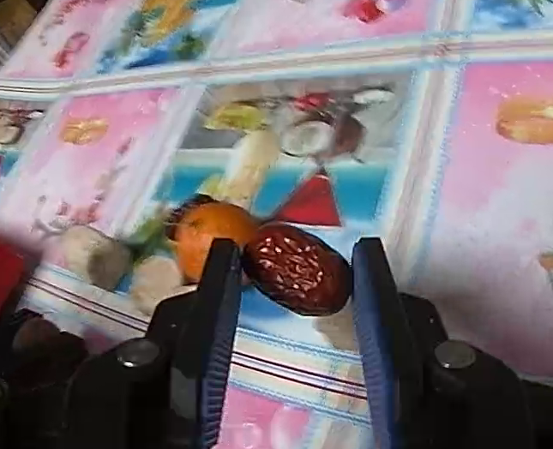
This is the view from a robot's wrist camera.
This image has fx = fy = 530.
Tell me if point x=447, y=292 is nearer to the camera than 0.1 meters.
no
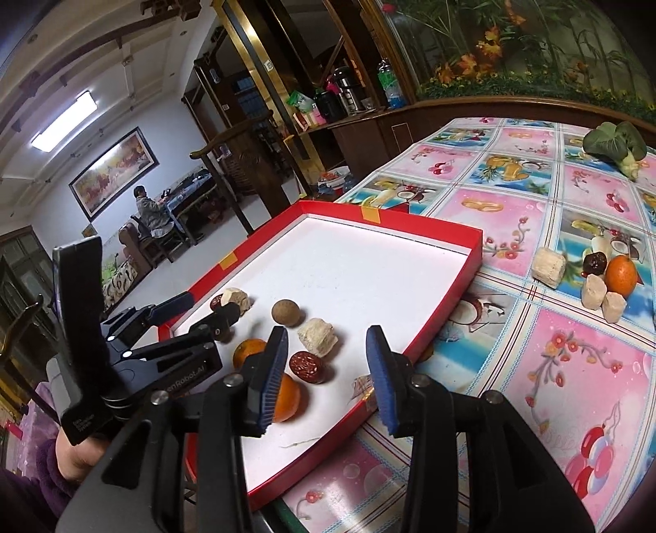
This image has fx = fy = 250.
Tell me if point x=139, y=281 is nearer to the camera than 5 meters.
yes
